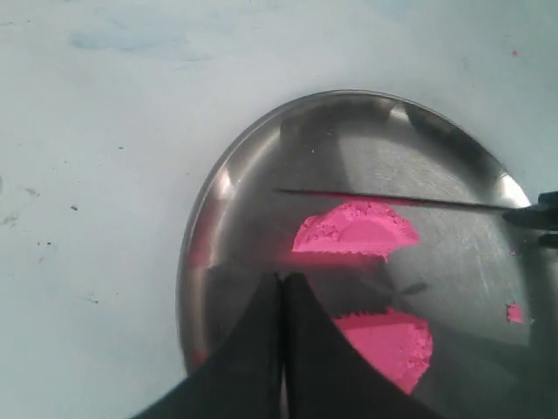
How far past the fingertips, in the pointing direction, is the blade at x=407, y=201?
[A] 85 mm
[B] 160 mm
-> [B] 160 mm
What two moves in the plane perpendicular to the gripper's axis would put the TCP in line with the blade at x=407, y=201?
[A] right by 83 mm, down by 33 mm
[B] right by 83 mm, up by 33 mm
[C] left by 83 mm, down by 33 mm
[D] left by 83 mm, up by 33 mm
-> [A] right by 83 mm, down by 33 mm
